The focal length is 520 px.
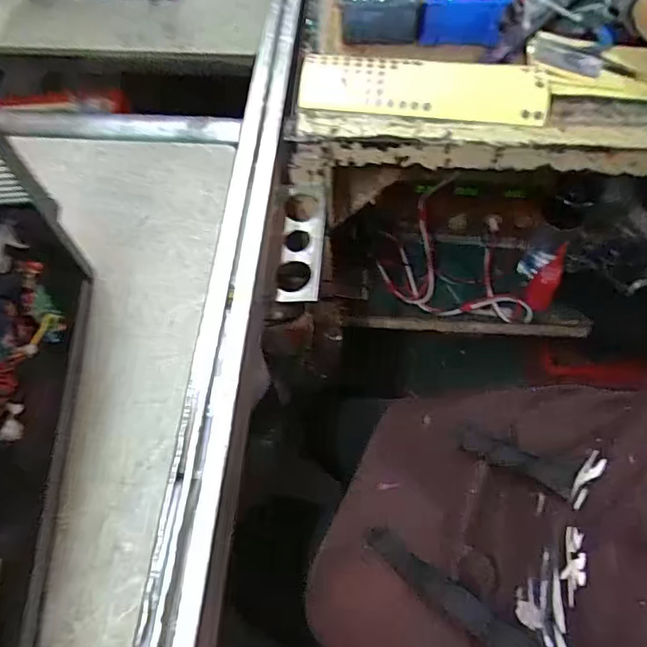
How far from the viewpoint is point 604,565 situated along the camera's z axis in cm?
24.6

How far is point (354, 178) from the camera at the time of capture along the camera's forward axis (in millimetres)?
627

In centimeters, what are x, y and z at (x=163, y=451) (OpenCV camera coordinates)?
(-12.8, 10.2, 41.9)

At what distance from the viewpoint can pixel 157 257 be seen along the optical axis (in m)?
0.50

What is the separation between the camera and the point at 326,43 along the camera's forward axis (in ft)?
2.00

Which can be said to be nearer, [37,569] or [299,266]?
[37,569]

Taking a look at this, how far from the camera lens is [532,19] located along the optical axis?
62.2 centimetres

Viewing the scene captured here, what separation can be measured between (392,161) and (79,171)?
33.3 cm

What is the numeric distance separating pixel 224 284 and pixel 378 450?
0.27 meters

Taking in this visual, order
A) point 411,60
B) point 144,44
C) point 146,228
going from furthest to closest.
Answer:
point 144,44 > point 411,60 > point 146,228

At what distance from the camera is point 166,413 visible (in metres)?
0.43

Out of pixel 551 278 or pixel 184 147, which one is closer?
pixel 184 147

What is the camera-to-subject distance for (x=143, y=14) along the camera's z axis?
664mm

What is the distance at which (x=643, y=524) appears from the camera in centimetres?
22.7

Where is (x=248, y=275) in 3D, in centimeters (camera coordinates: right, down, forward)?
(-7.2, -4.6, 49.6)

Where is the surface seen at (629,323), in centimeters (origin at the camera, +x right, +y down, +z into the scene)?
(58.1, 0.0, 98.4)

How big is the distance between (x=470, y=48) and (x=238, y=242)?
13.89 inches

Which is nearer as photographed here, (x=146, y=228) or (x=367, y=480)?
(x=146, y=228)

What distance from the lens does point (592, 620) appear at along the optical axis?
0.822 ft

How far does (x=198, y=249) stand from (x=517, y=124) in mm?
356

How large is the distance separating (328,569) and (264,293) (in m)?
0.29

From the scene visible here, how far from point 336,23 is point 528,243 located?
563 mm

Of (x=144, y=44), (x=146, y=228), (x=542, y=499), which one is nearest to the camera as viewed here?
(x=542, y=499)
